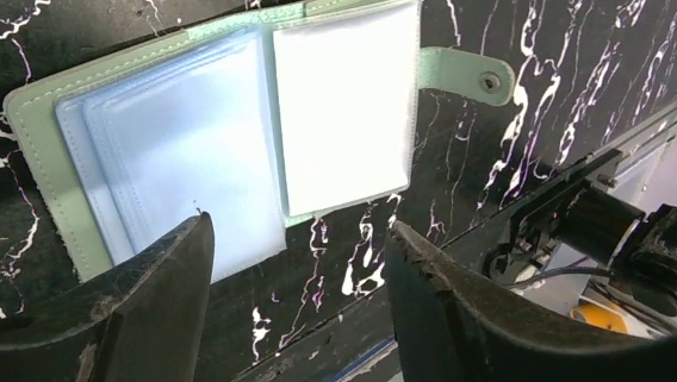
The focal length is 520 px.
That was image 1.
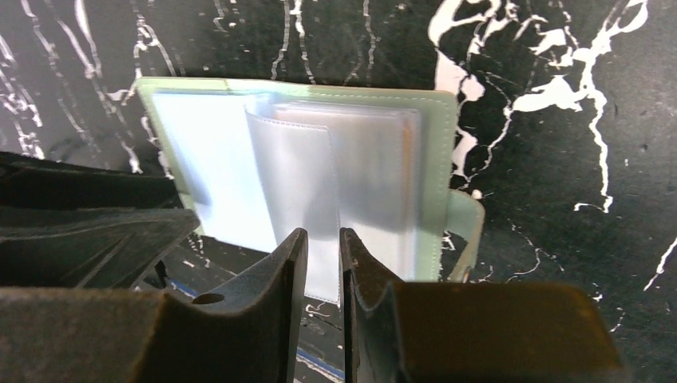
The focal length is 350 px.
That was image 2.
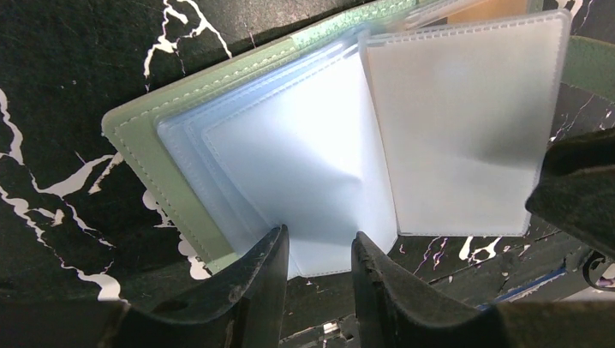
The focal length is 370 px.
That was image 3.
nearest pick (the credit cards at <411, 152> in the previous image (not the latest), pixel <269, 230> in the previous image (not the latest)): the credit cards at <411, 152> in the previous image (not the latest)
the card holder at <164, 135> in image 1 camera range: 16.4 centimeters
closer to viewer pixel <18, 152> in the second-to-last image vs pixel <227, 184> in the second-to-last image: pixel <227, 184> in the second-to-last image
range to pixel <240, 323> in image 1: 25.8 centimeters
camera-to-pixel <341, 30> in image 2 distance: 12.6 centimeters
